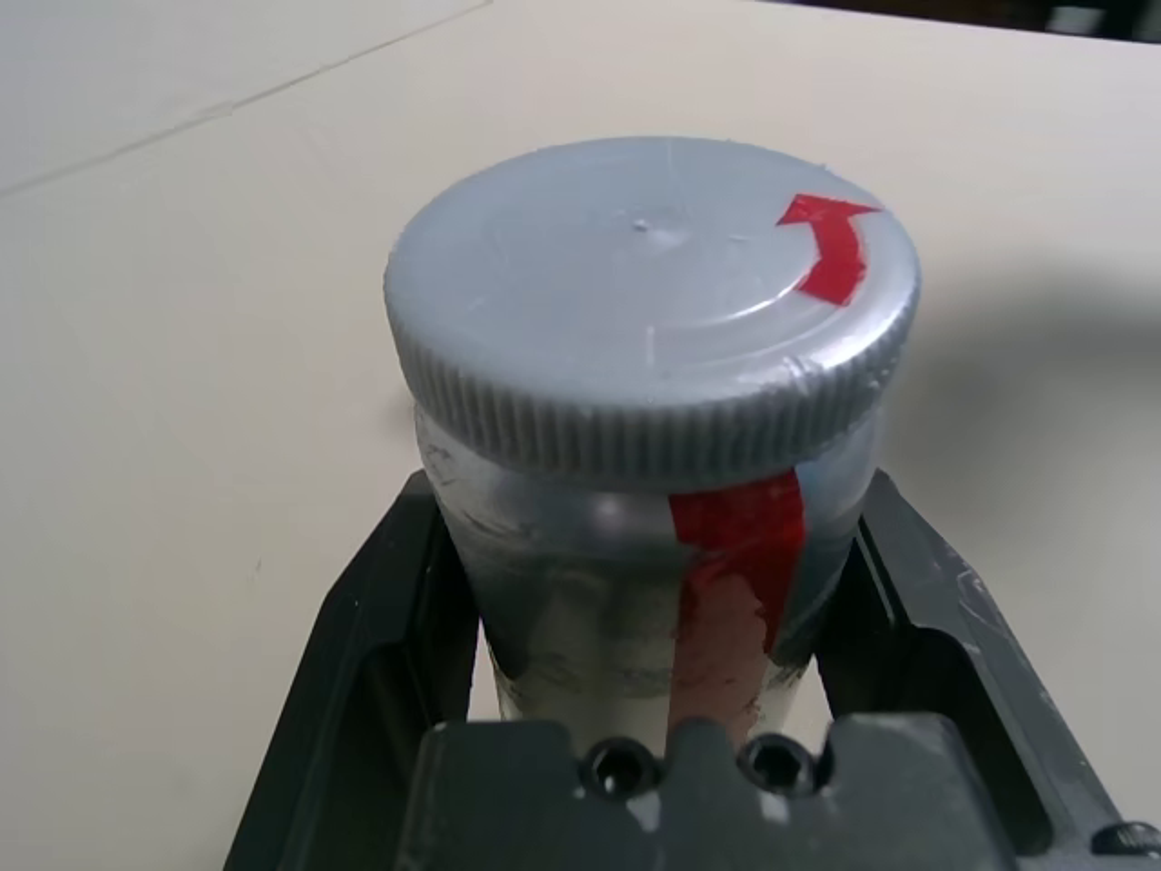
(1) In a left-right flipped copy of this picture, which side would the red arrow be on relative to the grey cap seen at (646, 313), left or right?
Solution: left
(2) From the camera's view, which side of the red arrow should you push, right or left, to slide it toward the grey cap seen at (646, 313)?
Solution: right
